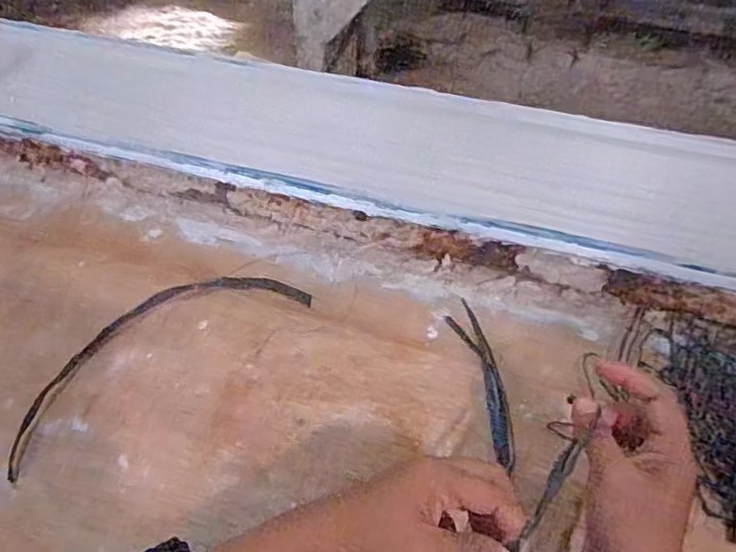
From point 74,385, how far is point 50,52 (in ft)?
1.307

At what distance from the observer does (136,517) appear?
0.393 metres

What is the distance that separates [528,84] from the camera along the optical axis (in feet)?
8.004

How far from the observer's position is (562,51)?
234.6cm

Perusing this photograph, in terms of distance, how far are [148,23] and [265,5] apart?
0.530 meters

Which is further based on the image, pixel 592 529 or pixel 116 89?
pixel 116 89

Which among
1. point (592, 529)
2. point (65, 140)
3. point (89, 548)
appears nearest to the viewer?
point (592, 529)

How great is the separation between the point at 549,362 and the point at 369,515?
0.233m

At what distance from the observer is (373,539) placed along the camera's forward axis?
12.50 inches

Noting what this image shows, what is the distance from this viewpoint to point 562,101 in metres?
2.427

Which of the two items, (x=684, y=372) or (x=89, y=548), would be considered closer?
(x=89, y=548)

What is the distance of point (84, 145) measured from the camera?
1.851 feet

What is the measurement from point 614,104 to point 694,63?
0.917 ft

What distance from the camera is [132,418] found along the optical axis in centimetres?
44.3

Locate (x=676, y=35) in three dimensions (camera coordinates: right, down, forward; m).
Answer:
(1.085, -0.850, 2.210)

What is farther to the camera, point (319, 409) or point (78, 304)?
point (78, 304)

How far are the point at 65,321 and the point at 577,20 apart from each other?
2289mm

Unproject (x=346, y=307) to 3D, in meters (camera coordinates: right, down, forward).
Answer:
(-0.020, 0.029, 0.522)

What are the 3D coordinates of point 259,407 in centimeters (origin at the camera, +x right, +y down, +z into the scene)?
(-8.6, 10.4, 45.5)

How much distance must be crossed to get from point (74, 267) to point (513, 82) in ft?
7.314

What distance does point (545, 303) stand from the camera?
53.5cm

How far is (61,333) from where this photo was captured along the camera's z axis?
0.486 metres

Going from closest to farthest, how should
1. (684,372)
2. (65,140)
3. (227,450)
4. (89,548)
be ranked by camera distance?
(89,548), (227,450), (684,372), (65,140)
